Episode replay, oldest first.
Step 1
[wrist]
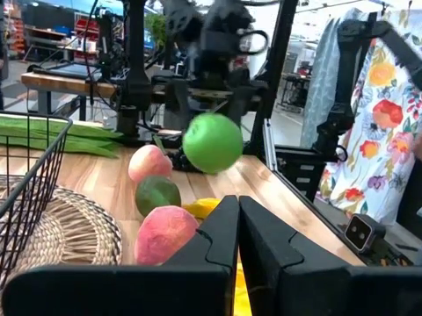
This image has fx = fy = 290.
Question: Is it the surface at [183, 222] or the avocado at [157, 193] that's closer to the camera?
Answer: The surface at [183, 222].

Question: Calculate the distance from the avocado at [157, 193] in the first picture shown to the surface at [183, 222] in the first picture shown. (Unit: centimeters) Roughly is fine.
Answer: 10 cm.

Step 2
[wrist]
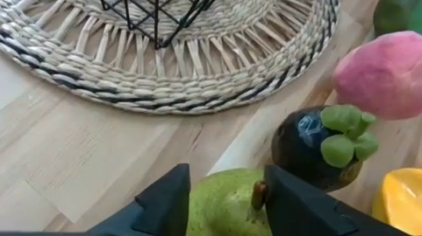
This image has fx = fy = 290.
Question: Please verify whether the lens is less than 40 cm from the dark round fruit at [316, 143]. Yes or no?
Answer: Yes.

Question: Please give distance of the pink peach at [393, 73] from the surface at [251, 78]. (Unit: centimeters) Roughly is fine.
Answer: 11 cm.

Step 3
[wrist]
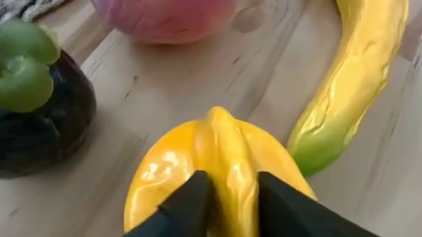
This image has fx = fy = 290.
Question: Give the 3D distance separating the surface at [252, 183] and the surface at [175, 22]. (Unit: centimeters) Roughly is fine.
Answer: 9 cm.

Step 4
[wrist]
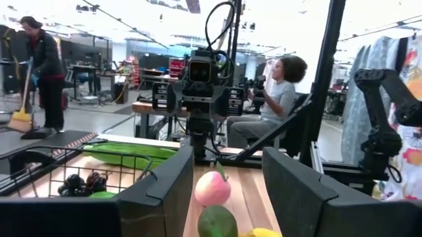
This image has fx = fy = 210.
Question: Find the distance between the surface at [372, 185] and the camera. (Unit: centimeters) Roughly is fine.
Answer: 71 cm.

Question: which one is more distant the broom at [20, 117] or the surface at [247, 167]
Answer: The broom at [20, 117].

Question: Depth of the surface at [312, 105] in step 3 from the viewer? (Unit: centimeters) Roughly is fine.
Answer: 16 cm.

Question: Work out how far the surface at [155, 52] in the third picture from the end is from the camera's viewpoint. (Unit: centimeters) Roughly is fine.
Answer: 23 cm.

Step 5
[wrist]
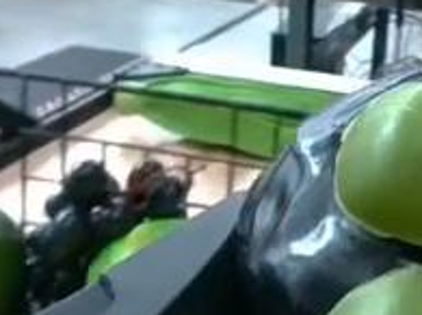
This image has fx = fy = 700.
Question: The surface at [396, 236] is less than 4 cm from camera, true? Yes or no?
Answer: No.

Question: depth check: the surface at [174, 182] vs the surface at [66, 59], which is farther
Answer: The surface at [66, 59].

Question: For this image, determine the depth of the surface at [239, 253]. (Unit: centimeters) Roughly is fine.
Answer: 9 cm.

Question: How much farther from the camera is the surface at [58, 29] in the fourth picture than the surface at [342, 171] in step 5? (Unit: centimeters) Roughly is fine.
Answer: 485 cm.

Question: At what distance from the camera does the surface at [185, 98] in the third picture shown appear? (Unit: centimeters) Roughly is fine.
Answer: 18 cm.

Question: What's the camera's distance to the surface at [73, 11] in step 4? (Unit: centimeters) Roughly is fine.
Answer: 489 cm.

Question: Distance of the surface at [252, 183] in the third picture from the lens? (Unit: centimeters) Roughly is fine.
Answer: 9 cm.

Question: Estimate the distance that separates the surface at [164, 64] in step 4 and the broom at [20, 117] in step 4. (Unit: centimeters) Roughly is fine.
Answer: 297 cm.

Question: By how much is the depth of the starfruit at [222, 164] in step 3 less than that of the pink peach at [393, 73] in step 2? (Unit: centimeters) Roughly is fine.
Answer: 12 cm.

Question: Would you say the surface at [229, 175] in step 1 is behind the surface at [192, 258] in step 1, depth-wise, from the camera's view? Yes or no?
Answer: Yes.

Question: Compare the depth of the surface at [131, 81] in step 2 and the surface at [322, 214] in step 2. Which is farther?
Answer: The surface at [131, 81] in step 2.

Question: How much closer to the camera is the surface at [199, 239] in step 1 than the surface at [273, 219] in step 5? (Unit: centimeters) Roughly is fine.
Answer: 2 cm.

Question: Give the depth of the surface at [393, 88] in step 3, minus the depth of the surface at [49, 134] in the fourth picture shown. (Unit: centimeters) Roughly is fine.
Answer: -285 cm.

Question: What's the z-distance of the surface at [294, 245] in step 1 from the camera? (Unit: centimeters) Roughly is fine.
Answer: 7 cm.

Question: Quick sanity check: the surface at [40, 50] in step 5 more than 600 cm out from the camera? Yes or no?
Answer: No.

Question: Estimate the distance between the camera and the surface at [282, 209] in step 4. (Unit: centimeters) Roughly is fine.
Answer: 8 cm.

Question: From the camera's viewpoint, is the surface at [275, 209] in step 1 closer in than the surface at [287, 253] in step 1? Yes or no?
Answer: No.

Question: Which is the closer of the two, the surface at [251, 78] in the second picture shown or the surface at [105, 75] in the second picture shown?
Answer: The surface at [105, 75] in the second picture shown.

